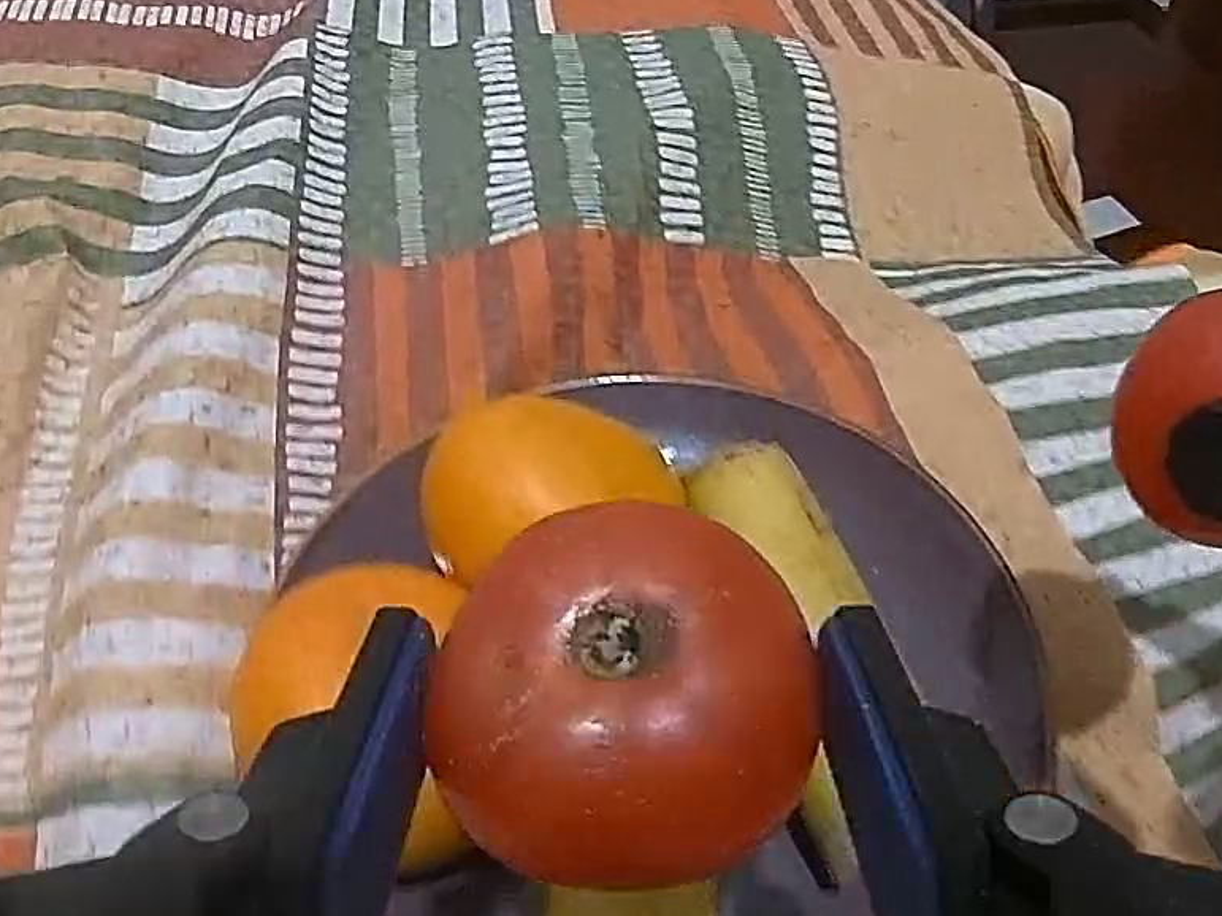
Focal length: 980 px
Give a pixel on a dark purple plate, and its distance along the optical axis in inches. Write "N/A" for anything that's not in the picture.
<953, 598>, 9.3 inches

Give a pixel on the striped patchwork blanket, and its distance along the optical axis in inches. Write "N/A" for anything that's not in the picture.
<75, 376>, 11.2 inches

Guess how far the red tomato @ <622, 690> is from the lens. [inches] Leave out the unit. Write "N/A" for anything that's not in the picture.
3.8

